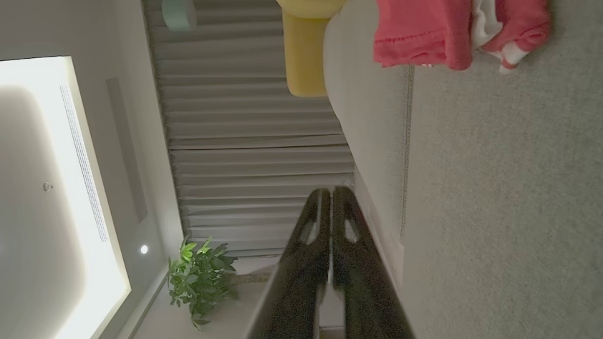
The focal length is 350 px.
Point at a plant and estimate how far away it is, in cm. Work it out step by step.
Position in the image: (201, 272)
Edges: (171, 304), (226, 255)
Apparent size = sqrt((226 - 171)^2 + (304 - 255)^2) = 74 px
Physical size ≈ 67.2 cm
Depth = focal length * physical size / apparent size = 350 * 67.2 / 74 = 317.8 cm
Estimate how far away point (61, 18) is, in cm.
262.4
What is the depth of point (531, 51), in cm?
17.0
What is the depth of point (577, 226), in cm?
14.8
